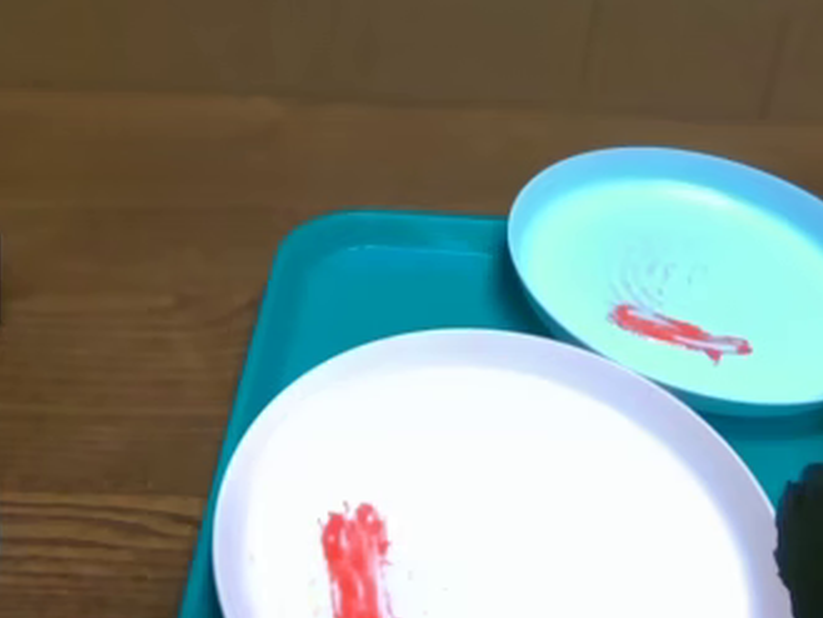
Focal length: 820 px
Specify the displacement of the fingertips to the white plate near (574,509), resolved along the gripper's left-right, up-down and forward-back axes. Give it in centimeters. No need to be exact. Reply in plain English. To get to the white plate near (574,509): 7 cm right, 15 cm down and 14 cm forward.
How far is the turquoise tray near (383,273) beyond where the jaws currently end, along the gripper axis (centimeters)? No need to be exact. Reply in plain English. Around 29 cm to go.
Which way is the light blue plate near (696,268) from the fingertips, left or right, and how far (centimeters)? No need to be exact. Reply in plain English. 16 cm right, roughly.
